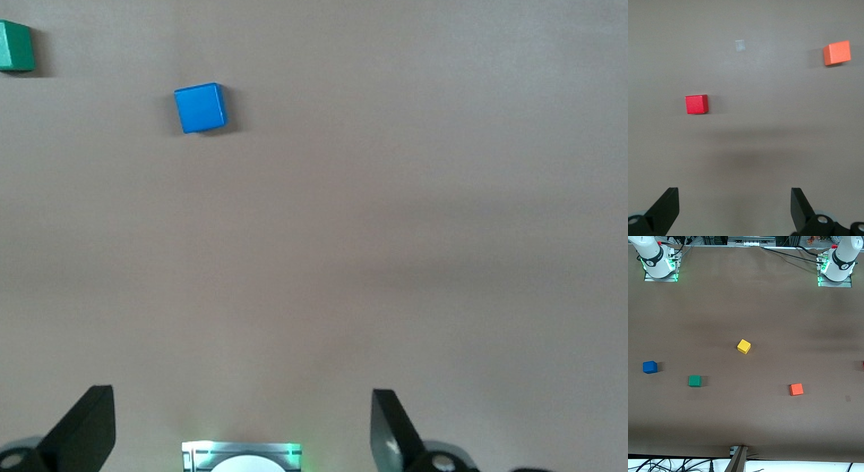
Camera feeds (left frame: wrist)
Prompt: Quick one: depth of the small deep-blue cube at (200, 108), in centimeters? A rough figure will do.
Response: 50 centimeters

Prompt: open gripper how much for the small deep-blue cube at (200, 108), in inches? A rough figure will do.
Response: 2 inches

